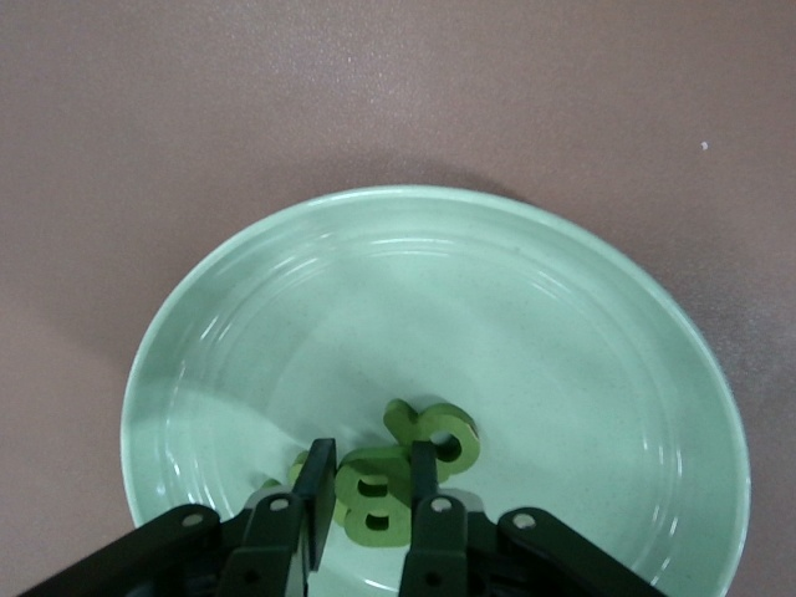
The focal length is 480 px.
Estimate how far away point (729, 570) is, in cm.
14.3
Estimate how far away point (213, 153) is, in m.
0.16
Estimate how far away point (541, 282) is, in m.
0.15
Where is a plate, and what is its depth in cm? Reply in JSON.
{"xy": [361, 299], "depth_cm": 16.0}
